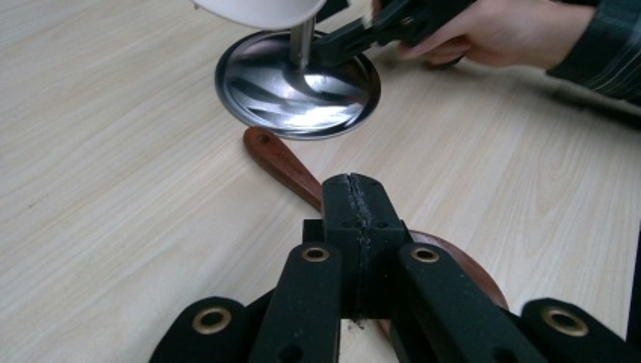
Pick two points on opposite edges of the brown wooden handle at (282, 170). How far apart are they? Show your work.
True size ≈ 2.0 cm
Endpoints: (275, 178), (295, 157)
Size in pixels = √((295 - 275)² + (178 - 157)²) = 29 px
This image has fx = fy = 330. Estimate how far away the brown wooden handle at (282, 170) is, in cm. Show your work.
Depth = focal length × true size / size in pixels = 330 × 2.0 / 29 = 22.8 cm
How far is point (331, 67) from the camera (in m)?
0.301
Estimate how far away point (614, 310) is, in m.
0.213
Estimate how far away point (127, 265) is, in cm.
19.1
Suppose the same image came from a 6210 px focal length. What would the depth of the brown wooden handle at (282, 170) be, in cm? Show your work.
Depth = focal length × true size / size in pixels = 6210 × 2.0 / 29 = 428.3 cm
